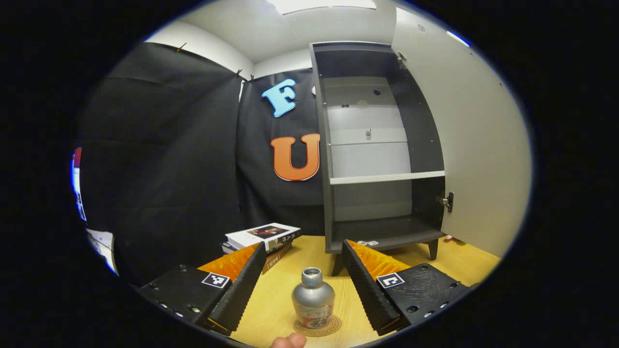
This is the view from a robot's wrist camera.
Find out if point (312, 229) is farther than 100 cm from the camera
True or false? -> false
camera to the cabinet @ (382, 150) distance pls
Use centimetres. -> Approximately 57.8 cm.
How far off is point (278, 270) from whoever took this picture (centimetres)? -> Close to 43.6 cm.
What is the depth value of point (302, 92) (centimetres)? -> 91.9 cm or so.
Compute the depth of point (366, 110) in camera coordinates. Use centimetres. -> Close to 60.1 cm.
